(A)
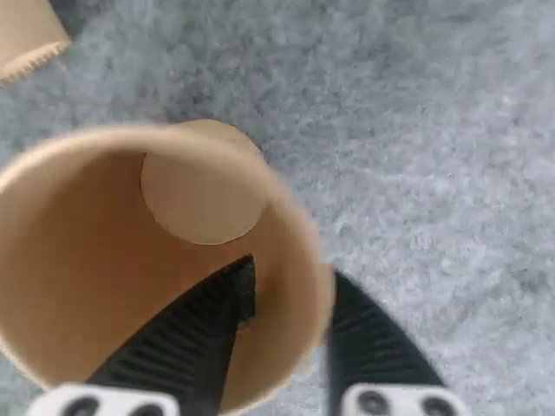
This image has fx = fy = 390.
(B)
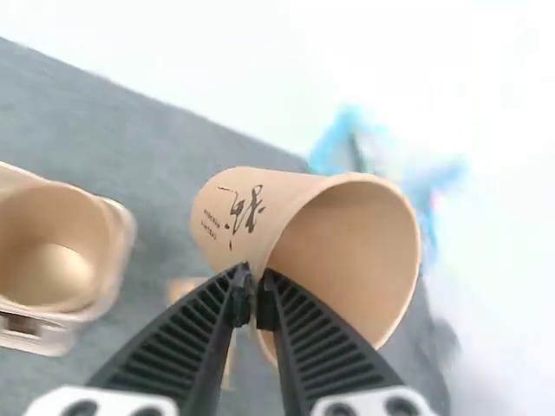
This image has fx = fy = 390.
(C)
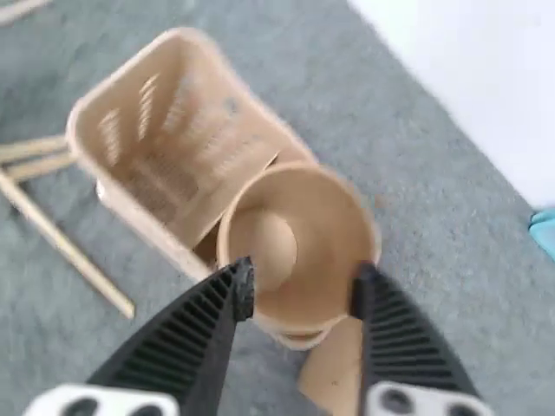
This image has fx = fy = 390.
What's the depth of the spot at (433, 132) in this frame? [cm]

44.1 centimeters

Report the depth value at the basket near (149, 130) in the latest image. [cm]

27.9 centimeters

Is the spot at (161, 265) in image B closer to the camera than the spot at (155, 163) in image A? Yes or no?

no

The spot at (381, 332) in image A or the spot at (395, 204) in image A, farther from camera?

the spot at (395, 204) in image A

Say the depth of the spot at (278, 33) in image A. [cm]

14.4 centimeters

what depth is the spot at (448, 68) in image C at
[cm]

41.5 centimeters

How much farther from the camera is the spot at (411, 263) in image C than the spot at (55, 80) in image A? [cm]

25.8 centimeters

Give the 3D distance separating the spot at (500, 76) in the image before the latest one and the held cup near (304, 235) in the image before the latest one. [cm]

45.1 centimeters

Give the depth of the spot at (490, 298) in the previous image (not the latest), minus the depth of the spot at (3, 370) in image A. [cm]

34.8 centimeters

